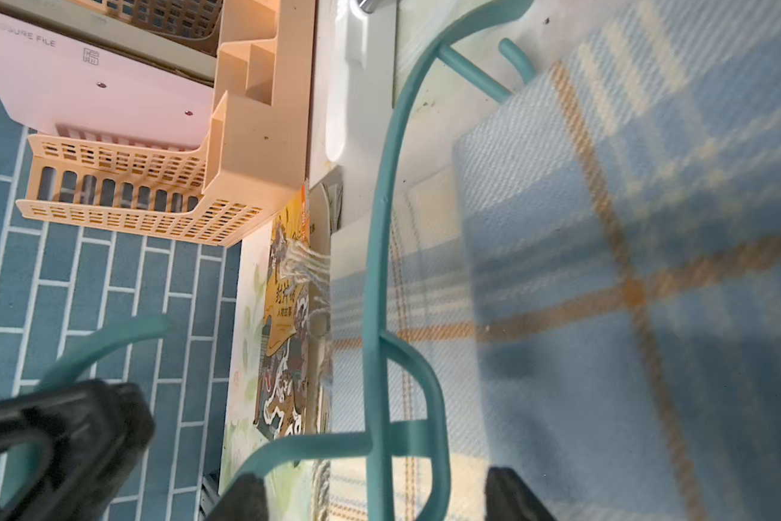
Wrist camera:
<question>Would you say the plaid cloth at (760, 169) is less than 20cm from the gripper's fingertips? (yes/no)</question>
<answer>yes</answer>
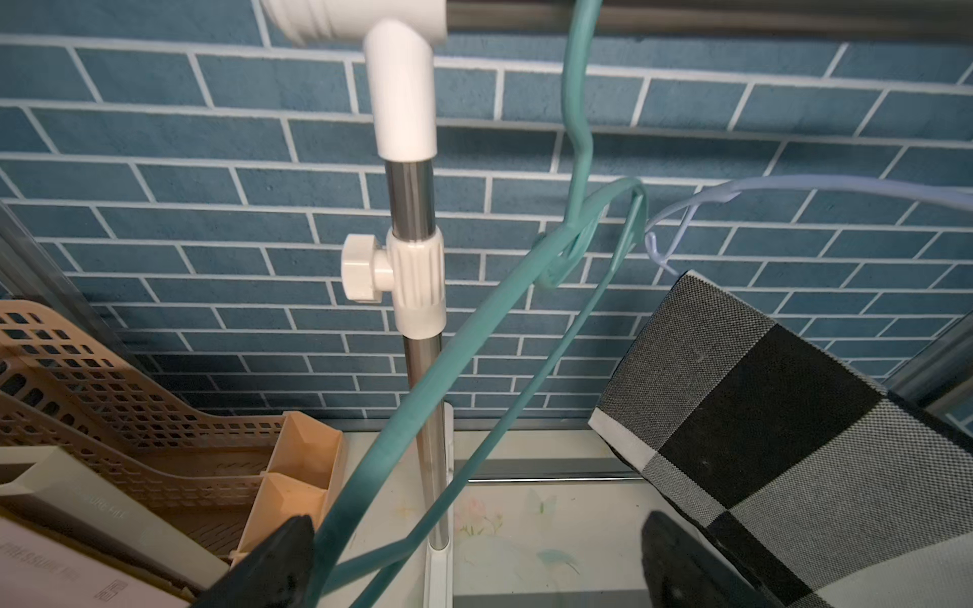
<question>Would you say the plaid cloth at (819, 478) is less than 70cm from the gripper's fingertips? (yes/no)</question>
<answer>yes</answer>
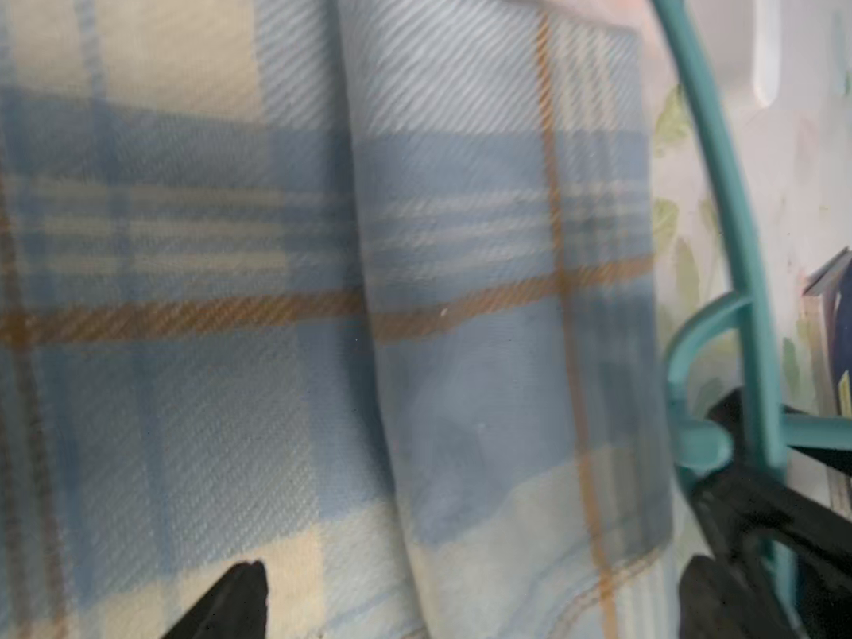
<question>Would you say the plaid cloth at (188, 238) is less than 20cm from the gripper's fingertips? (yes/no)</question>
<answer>yes</answer>
